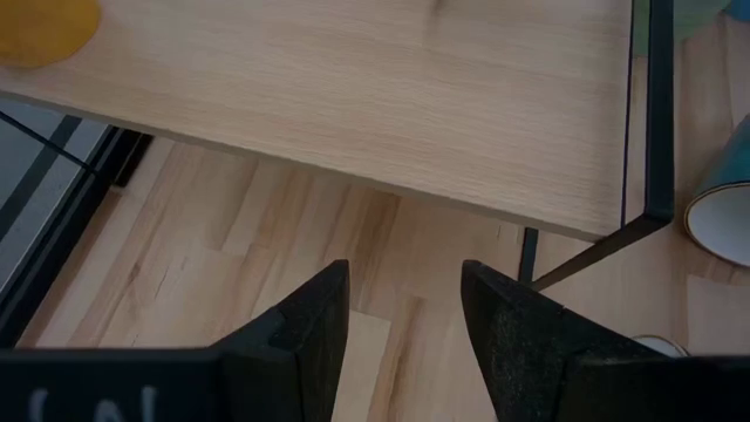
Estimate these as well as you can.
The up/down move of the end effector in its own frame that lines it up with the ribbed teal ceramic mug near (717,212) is 47 mm down.
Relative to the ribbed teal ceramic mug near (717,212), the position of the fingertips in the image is lower.
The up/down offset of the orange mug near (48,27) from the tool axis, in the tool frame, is 83 mm up.
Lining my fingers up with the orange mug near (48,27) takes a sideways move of 202 mm to the left.
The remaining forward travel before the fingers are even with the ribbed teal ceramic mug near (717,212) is 192 mm.
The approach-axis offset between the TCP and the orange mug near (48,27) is 145 mm.
